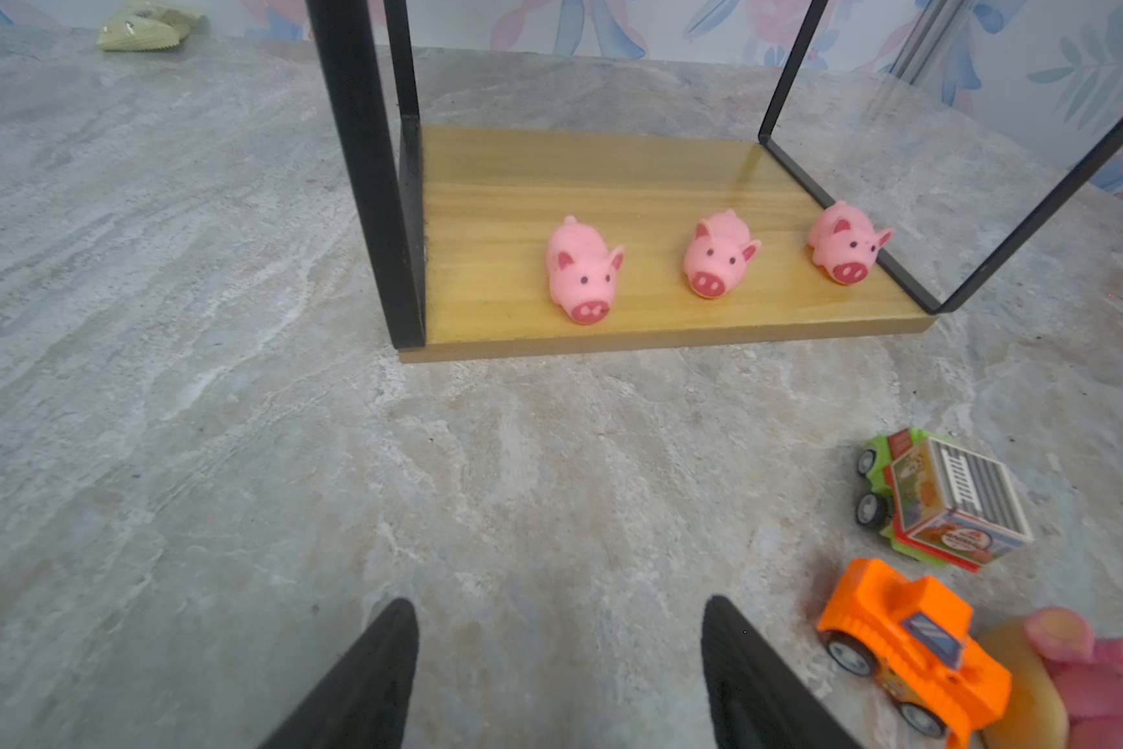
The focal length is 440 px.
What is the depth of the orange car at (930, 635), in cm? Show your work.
Real span ≈ 3.4 cm
Opposite edges: (885, 688), (961, 599)
Span in pixels = sqrt((961 - 885)^2 + (688 - 599)^2) = 117 px
Depth = focal length * real span / span in pixels = 440 * 3.4 / 117 = 12.8 cm
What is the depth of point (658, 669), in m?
0.133
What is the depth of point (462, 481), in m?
0.162
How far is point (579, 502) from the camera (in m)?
0.162
